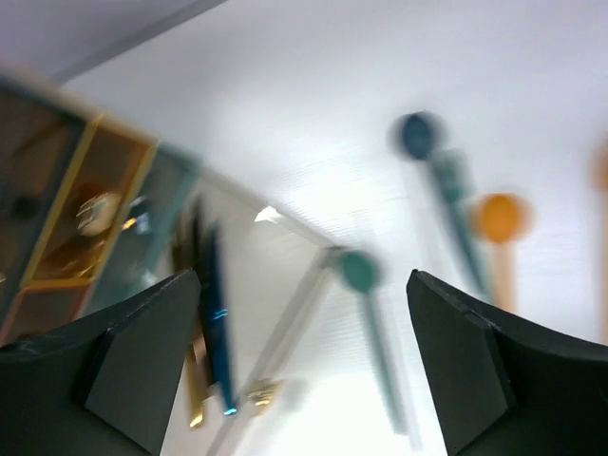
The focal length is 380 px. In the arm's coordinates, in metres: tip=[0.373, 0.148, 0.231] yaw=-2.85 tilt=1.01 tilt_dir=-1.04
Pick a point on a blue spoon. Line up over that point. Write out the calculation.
Blue spoon: at (415, 133)
Going straight down, the gripper lands at: (389, 271)
Gap right in the image ≈ 0.031 m
Gap up in the image ≈ 0.134 m
Image right, in the arm's axes = (cos(yaw), sin(yaw)) = (cos(-2.85), sin(-2.85)) = (-0.958, -0.287)
Image up, in the arm's axes = (-sin(yaw), cos(yaw)) = (0.287, -0.958)
Move = gap right · image right + gap up · image up = 0.031 · (-0.958, -0.287) + 0.134 · (0.287, -0.958) = (0.009, -0.137) m
New position = tip + move = (0.373, 0.148) + (0.009, -0.137) = (0.382, 0.011) m
Length of the move = √(0.009² + (-0.137)²) = 0.137 m
Already lined up (within 0.02 m)? 0.137 ≥ 0.02, so no
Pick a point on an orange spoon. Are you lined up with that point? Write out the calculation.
Orange spoon: at (496, 217)
Going straight down, the gripper lands at: (389, 271)
Gap right in the image ≈ 0.097 m
Gap up in the image ≈ 0.047 m
Image right, in the arm's axes = (cos(yaw), sin(yaw)) = (cos(-2.85), sin(-2.85)) = (-0.958, -0.287)
Image up, in the arm's axes = (-sin(yaw), cos(yaw)) = (0.287, -0.958)
Move = gap right · image right + gap up · image up = 0.097 · (-0.958, -0.287) + 0.047 · (0.287, -0.958) = (-0.079, -0.073) m
New position = tip + move = (0.373, 0.148) + (-0.079, -0.073) = (0.294, 0.075) m
Length of the move = √((-0.079)² + (-0.073)²) = 0.108 m
Lined up (within 0.02 m)? 0.108 ≥ 0.02, so no
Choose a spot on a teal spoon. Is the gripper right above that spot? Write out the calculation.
Teal spoon: at (359, 271)
Going straight down, the gripper lands at: (389, 271)
Gap right in the image ≈ -0.029 m
Gap up in the image ≈ 0.000 m
Image right, in the arm's axes = (cos(yaw), sin(yaw)) = (cos(-2.85), sin(-2.85)) = (-0.958, -0.287)
Image up, in the arm's axes = (-sin(yaw), cos(yaw)) = (0.287, -0.958)
Move = gap right · image right + gap up · image up = -0.029 · (-0.958, -0.287) + 0.000 · (0.287, -0.958) = (0.028, 0.008) m
New position = tip + move = (0.373, 0.148) + (0.028, 0.008) = (0.401, 0.156) m
Length of the move = √(0.028² + 0.008²) = 0.029 m
Lined up (within 0.02 m)? 0.029 ≥ 0.02, so no
